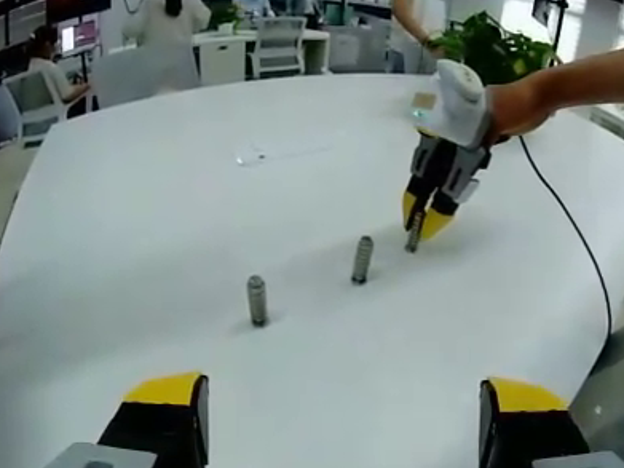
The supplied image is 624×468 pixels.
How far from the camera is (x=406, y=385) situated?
10.37 inches

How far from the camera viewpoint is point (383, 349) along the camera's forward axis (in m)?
0.295

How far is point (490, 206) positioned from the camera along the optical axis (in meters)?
0.500

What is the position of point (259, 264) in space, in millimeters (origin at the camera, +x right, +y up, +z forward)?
(-60, -34, 380)

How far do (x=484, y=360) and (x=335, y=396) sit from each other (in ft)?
0.487

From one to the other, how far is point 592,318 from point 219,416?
43.4cm

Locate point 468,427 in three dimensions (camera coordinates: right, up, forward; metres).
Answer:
(0.125, -0.163, 0.226)

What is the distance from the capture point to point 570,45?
11.872 ft

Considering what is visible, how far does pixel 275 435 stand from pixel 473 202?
1.507ft

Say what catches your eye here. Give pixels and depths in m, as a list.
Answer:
- green plant [479,45]: 0.675 m

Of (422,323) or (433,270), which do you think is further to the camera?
(433,270)

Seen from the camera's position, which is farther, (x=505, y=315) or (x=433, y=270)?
(x=433, y=270)

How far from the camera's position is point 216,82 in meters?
2.710

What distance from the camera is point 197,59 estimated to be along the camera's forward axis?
2557 mm

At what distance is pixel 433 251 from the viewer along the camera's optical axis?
40.7 centimetres

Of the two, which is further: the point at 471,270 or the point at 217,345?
the point at 471,270

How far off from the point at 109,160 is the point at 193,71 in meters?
0.832

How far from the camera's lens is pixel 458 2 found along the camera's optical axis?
15.966ft
